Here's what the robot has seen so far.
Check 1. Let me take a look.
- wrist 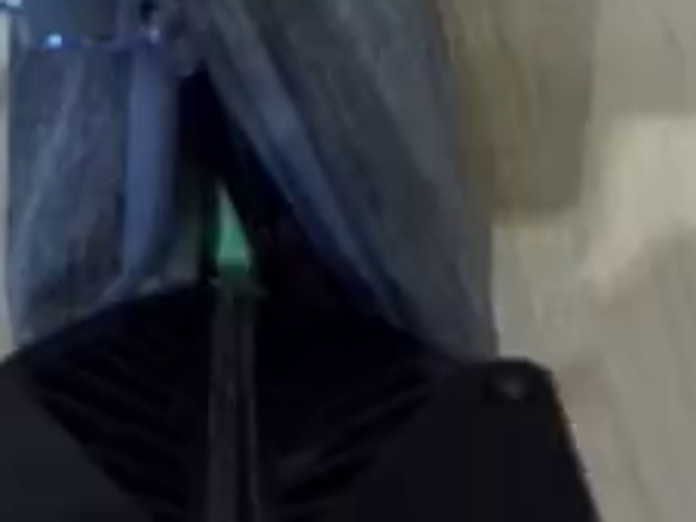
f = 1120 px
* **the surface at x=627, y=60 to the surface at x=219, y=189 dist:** 10.4 cm.
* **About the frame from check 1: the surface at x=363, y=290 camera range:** 18.4 cm.
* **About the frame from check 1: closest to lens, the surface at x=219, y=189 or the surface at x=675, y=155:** The surface at x=219, y=189.
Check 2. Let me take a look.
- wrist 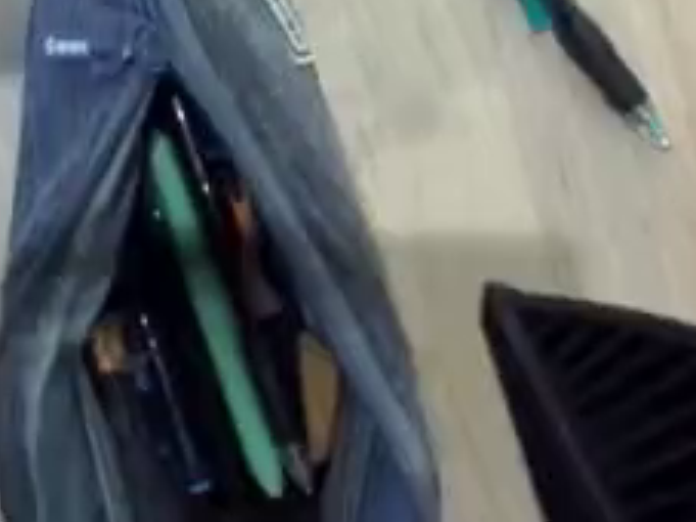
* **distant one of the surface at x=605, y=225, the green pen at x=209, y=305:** The surface at x=605, y=225.
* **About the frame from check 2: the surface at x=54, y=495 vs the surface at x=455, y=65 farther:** The surface at x=455, y=65.
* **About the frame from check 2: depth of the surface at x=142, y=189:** 32.6 cm.
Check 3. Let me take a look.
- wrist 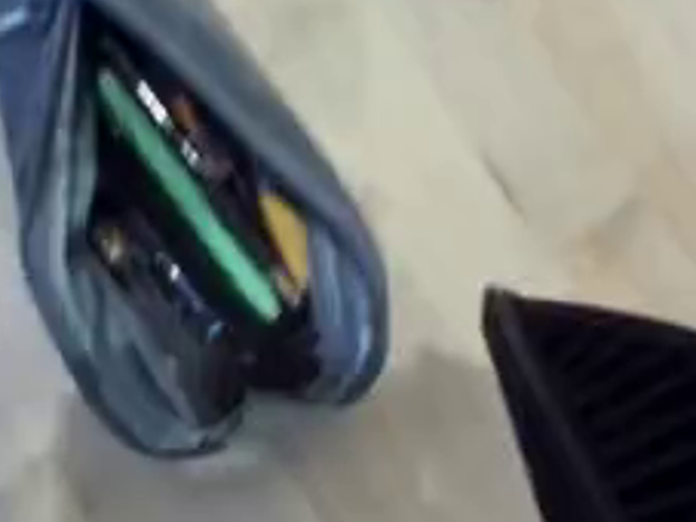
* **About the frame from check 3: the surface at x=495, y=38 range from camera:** 46.9 cm.
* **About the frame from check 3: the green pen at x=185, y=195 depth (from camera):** 41.2 cm.
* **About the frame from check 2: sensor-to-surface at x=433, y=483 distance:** 28.9 cm.
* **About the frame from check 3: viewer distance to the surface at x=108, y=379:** 36.7 cm.
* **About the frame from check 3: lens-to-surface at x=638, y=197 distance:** 47.1 cm.
